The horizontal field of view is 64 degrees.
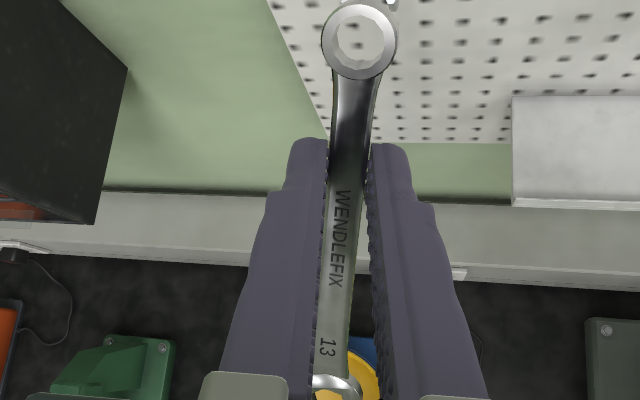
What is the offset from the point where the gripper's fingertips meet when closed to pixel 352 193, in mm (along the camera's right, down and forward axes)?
(2, 10, 1)

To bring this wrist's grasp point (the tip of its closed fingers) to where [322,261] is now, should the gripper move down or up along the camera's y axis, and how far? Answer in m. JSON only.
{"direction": "down", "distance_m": 0.034}

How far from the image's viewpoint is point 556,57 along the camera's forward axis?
1.264ft

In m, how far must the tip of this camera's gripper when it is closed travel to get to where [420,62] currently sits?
0.270

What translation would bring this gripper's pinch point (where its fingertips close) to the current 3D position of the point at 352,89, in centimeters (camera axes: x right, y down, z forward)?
(0.1, -2.1, -1.6)

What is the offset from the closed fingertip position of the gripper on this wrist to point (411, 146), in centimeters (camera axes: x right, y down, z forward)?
(10.3, -5.4, 46.5)

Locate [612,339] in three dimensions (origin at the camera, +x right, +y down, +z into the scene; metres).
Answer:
(0.455, 0.217, 0.802)

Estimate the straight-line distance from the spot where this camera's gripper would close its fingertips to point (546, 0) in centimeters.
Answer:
23.8

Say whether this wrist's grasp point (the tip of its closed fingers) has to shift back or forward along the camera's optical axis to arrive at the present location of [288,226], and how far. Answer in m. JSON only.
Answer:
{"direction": "back", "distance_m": 0.052}

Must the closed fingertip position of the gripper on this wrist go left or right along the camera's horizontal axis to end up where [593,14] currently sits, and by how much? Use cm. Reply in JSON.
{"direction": "right", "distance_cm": 16.9}

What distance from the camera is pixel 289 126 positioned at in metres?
0.608

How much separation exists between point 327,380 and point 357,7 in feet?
0.482

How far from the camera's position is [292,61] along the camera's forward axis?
468 mm

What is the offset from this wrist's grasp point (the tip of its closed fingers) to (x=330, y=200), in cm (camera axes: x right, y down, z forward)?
(-0.5, 1.2, 0.4)

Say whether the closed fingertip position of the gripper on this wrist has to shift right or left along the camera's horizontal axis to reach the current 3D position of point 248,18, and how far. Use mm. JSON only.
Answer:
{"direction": "left", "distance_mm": 66}

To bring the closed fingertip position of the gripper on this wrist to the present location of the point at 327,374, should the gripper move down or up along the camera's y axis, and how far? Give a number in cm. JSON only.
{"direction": "down", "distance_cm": 8.3}

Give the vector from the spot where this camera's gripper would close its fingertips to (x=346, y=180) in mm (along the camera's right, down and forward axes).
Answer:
(0, 5, -1)

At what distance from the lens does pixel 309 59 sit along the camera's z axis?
0.420 metres
